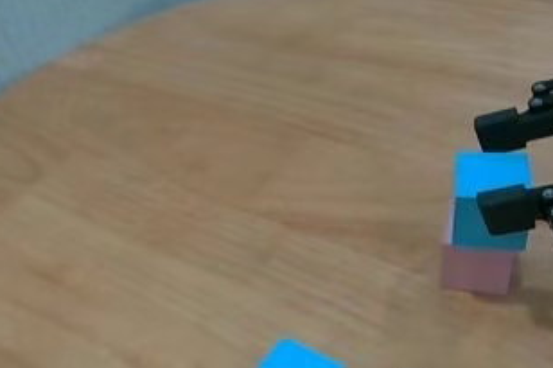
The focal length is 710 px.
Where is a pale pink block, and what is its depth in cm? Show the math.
Location: (483, 271)
Edge pixels: (442, 266), (513, 274)
Size in the image = sqrt((513 - 442)^2 + (274 - 266)^2) = 71 px
Physical size: about 3.0 cm
Depth = focal length * physical size / size in the image = 710 * 3.0 / 71 = 30.0 cm
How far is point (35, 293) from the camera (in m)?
0.371
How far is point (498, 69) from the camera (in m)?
0.447
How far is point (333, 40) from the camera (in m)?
0.507
